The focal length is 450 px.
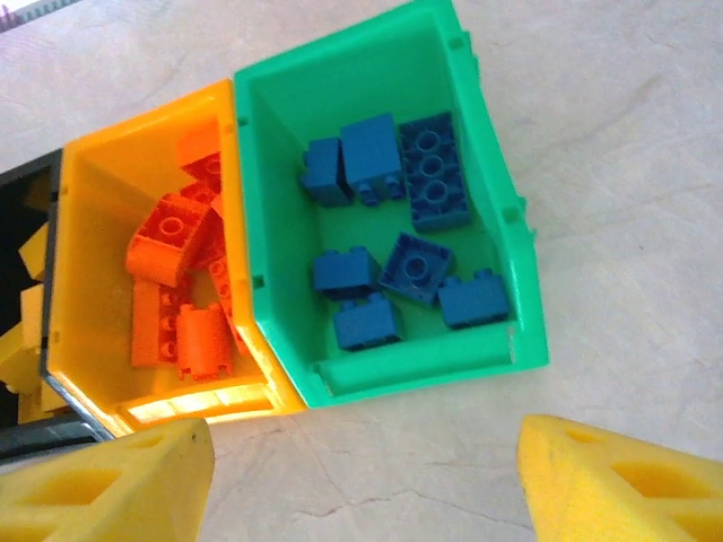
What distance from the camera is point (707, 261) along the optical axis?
0.216m

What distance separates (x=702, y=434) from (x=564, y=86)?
0.648 feet

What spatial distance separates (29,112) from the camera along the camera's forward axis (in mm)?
428

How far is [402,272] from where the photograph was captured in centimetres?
24.6

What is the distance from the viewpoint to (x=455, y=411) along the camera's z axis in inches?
9.28

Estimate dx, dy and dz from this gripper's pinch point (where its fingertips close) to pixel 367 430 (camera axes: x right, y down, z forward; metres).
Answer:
(0.005, 0.054, 0.155)

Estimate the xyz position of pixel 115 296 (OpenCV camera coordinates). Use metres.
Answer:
(-0.149, 0.015, 0.274)

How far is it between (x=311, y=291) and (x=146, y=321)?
0.111 metres

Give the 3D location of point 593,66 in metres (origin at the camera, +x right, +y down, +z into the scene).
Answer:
(0.140, -0.122, 0.259)

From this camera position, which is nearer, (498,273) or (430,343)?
(430,343)

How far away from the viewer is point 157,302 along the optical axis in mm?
276

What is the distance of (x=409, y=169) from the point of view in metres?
0.259

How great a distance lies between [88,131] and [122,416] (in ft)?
0.896

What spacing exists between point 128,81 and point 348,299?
30.6 centimetres

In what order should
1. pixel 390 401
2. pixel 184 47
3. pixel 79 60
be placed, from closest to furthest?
pixel 390 401 → pixel 184 47 → pixel 79 60

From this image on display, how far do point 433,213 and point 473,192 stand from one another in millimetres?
35

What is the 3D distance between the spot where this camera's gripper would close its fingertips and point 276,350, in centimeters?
12.1

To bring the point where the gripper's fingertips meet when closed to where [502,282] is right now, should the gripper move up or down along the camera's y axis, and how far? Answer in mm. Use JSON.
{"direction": "up", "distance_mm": 30}

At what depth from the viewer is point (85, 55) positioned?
42.3cm

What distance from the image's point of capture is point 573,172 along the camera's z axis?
0.813 ft

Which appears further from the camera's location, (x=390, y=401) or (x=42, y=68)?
(x=42, y=68)

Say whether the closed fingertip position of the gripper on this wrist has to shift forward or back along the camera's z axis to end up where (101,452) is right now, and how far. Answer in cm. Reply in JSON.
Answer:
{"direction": "back", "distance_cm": 1.8}

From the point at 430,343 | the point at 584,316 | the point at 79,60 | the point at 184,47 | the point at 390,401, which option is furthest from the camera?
the point at 79,60

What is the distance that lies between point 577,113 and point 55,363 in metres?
0.319

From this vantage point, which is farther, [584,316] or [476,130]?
[584,316]

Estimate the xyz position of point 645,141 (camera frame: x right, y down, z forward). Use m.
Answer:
(0.158, -0.071, 0.239)

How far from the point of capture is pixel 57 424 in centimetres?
26.7
